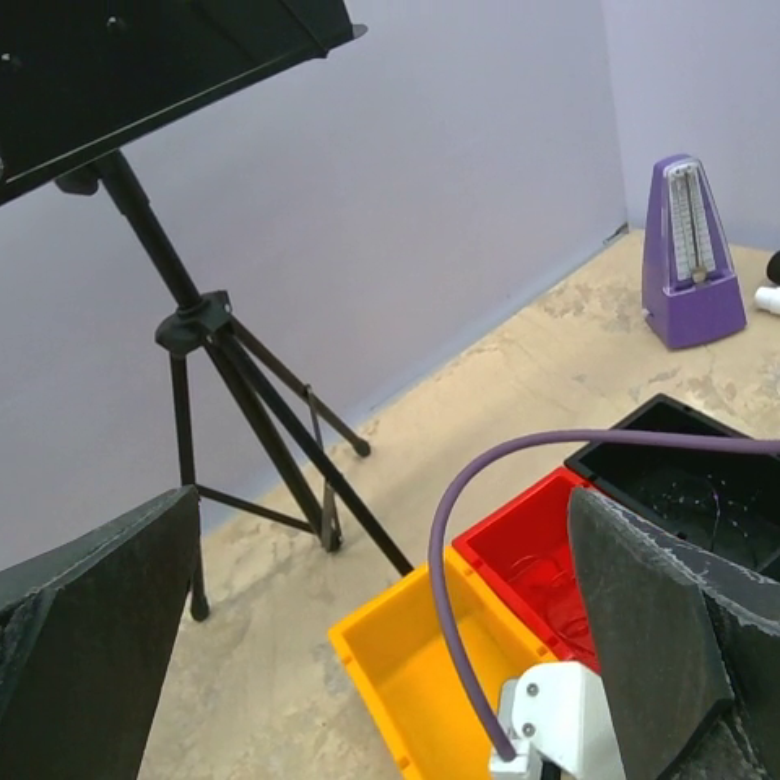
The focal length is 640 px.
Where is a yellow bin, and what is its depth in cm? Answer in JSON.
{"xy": [390, 645], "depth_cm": 51.2}
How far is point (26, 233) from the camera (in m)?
0.580
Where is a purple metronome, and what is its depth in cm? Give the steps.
Pixel: (689, 283)
Endpoints: (654, 168), (704, 341)
Apparent span = √((704 − 654)² + (341 − 168)²) = 180 px
Actual span ≈ 20.3 cm
Distance from the camera = focal length × actual span ÷ apparent span = 640 × 20.3 ÷ 180 = 72.2 cm
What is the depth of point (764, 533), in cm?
51.6
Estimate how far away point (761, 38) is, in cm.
73.4
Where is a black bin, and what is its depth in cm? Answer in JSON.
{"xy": [758, 511], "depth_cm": 52.4}
